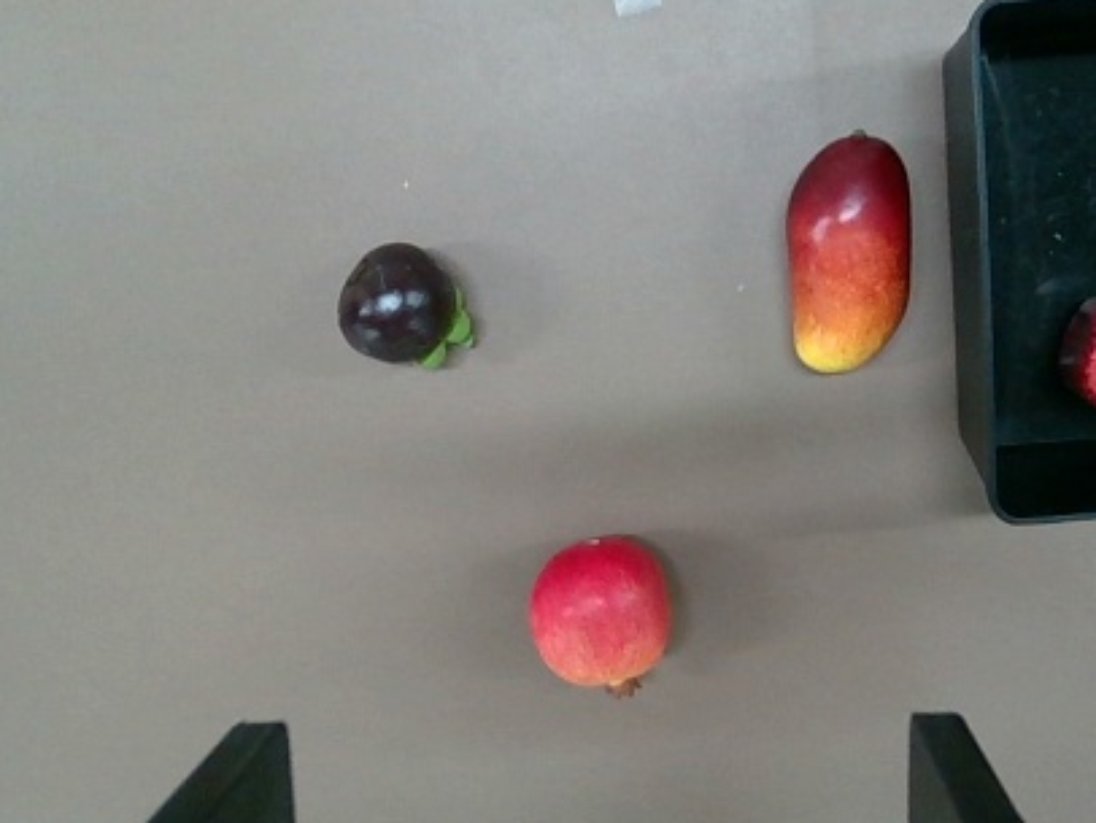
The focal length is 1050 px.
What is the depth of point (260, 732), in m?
0.144
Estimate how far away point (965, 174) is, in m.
0.492
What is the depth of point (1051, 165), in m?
0.555
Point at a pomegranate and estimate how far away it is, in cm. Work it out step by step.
Location: (600, 592)
Endpoints: (600, 538), (600, 684)
Apparent size = 684 - 538 = 146 px
True size ≈ 7.5 cm
Distance from the camera = focal length · true size / apparent size = 1050 · 7.5 / 146 = 53.9 cm
